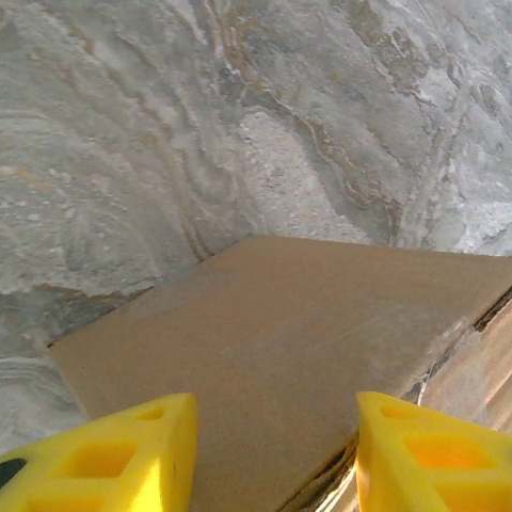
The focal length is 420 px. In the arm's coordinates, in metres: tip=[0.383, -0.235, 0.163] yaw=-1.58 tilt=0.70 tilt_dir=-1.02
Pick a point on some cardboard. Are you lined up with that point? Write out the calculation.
Cardboard: at (282, 325)
Spot straight below the gripper: (201, 370)
Offset right in the picture ≈ 0.030 m
Offset up in the picture ≈ 0.008 m
Picture right, in the arm's axes = (cos(yaw), sin(yaw)) = (cos(-1.58), sin(-1.58)) = (-0.009, -1.000)
Picture up, in the arm's axes = (-sin(yaw), cos(yaw)) = (1.000, -0.009)
Move = offset right × picture right + offset up × picture up = 0.030 × (-0.009, -1.000) + 0.008 × (1.000, -0.009) = (0.008, -0.030) m
Target = tip + move = (0.383, -0.235) + (0.008, -0.030) = (0.391, -0.265) m
Distance to move = √(0.008² + (-0.030)²) = 0.031 m
Lined up (within 0.02 m)? 0.031 ≥ 0.02, so no
